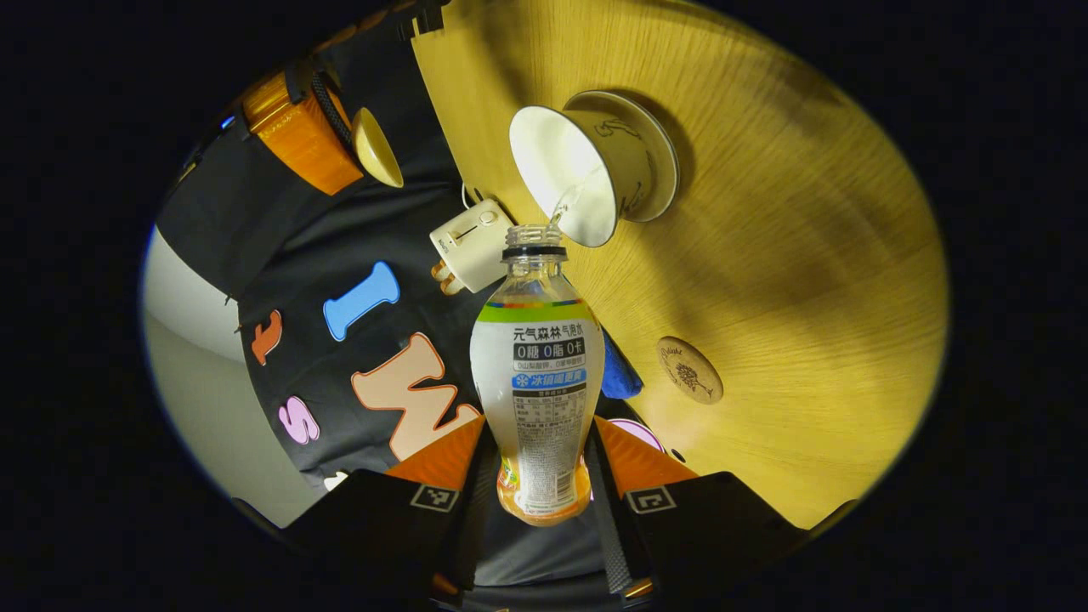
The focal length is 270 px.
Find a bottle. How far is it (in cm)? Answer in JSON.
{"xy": [538, 338], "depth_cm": 9.1}
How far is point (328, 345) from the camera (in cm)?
64.8
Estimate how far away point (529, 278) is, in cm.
10.6
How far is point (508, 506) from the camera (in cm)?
11.6
